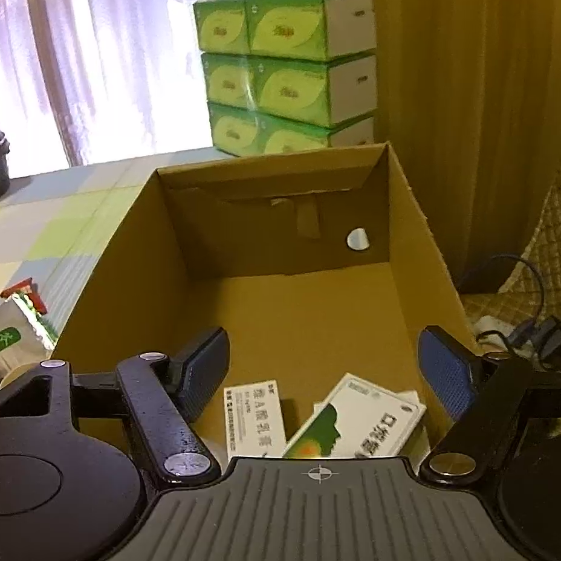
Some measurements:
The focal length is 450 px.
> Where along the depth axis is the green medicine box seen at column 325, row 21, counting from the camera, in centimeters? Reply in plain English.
Along the camera's viewing axis, the green medicine box seen at column 325, row 21 is 45.7 cm out.
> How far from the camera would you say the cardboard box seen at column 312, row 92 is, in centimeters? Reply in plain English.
From the lens, the cardboard box seen at column 312, row 92 is about 51.5 cm away.
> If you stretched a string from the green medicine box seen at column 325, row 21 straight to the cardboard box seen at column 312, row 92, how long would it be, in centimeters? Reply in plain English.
The straight-line distance between the green medicine box seen at column 325, row 21 and the cardboard box seen at column 312, row 92 is 8.9 cm.
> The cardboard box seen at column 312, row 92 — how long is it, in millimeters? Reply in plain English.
End to end, the cardboard box seen at column 312, row 92 spans about 158 mm.
